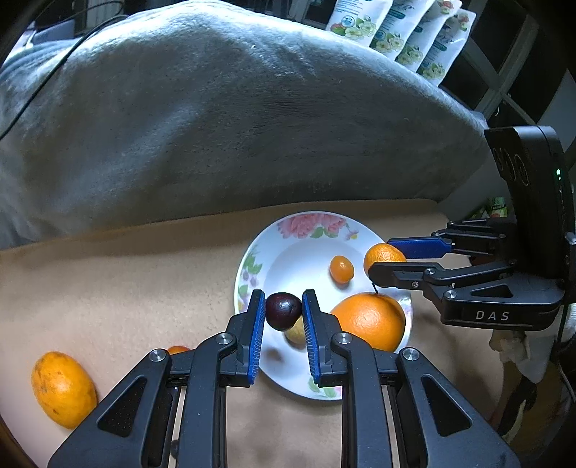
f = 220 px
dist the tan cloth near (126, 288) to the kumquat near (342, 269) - 205 millimeters.
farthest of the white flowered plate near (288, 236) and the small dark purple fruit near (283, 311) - The white flowered plate.
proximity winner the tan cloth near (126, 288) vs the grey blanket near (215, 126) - The grey blanket.
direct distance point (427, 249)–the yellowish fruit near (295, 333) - 126 millimeters.
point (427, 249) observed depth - 149 millimeters.
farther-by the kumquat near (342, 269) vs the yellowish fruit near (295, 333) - 39 millimeters.
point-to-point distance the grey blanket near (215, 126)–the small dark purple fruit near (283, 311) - 115 millimeters.
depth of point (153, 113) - 101 millimeters.
